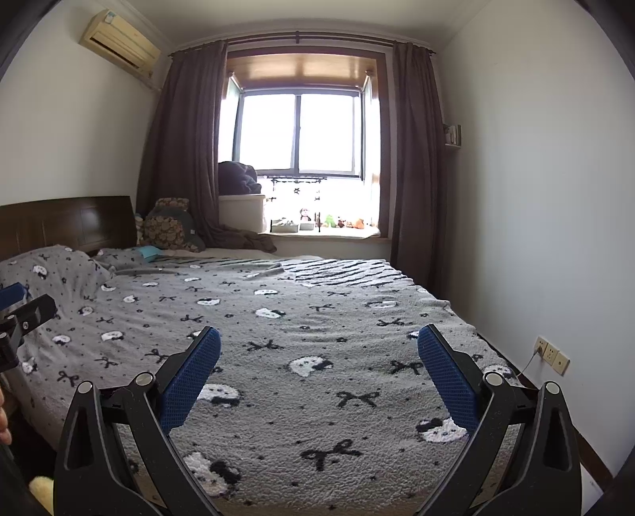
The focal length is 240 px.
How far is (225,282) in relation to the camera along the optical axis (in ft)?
3.48

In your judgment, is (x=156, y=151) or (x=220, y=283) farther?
(x=156, y=151)

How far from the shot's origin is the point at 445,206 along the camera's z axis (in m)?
1.70

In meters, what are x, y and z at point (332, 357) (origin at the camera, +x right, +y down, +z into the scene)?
(0.037, 0.228, 0.549)

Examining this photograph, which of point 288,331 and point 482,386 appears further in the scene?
point 288,331

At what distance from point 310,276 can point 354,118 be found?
209.1 centimetres

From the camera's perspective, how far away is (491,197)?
4.179 ft

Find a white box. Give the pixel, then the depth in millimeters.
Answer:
(242, 212), 1886 millimeters

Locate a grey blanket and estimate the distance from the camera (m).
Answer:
[317, 357], 0.548 m

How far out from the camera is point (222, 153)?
7.230 feet

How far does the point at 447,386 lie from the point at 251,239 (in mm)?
1844

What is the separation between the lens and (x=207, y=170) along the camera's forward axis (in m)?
1.65

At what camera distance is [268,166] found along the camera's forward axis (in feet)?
8.13

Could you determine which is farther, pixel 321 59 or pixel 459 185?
pixel 321 59

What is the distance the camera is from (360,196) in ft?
8.33

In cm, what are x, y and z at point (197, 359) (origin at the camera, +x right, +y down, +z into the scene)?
(-4.6, 3.7, 8.0)

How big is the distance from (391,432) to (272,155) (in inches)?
103.79

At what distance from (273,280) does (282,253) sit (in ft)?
2.68

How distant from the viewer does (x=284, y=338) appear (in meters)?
0.63
